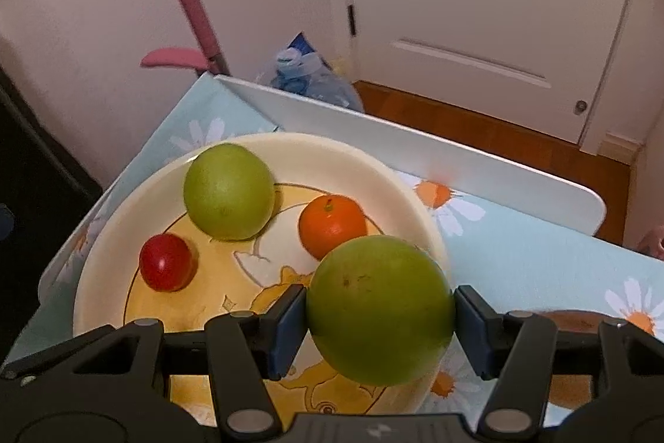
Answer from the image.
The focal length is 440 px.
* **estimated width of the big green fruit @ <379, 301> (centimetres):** 4.3
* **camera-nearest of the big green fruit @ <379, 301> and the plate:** big green fruit
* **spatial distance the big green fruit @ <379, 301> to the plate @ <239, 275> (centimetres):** 14.7
